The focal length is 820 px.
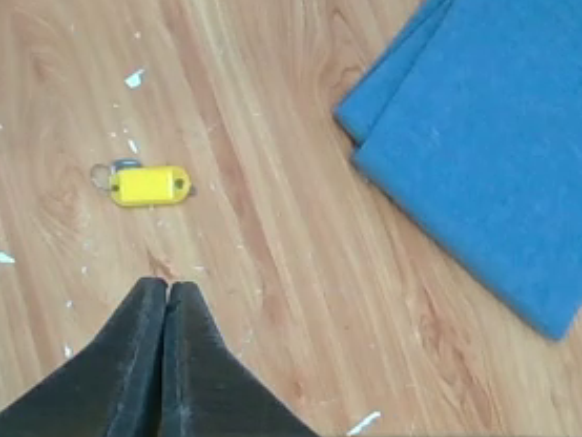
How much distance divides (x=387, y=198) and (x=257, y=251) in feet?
0.322

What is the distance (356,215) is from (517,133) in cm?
13.1

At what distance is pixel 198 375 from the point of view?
9.8cm

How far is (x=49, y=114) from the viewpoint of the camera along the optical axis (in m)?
0.467

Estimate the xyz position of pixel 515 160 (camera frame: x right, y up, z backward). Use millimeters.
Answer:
(150, 39, -568)

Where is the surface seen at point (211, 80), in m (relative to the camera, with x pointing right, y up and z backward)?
(-0.051, 0.086, -0.510)

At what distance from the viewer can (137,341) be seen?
0.356 ft

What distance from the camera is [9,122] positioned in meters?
0.458

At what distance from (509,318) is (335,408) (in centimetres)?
14.1

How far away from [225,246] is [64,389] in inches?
15.96

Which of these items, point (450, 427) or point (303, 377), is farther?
point (450, 427)

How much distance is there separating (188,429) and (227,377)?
0.058ft

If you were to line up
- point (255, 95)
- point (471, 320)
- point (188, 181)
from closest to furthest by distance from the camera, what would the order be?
point (188, 181) → point (255, 95) → point (471, 320)

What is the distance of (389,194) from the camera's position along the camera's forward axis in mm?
534

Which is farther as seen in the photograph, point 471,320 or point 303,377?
point 471,320

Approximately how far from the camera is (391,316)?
0.533m

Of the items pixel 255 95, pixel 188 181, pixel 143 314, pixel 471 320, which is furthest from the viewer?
pixel 471 320

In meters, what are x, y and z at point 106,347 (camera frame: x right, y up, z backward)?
(-0.024, -0.017, -0.106)

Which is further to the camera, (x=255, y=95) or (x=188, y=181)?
(x=255, y=95)

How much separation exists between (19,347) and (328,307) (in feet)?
0.619

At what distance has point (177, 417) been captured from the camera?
0.084 meters

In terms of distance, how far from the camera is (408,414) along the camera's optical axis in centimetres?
52.6

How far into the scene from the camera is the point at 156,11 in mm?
503
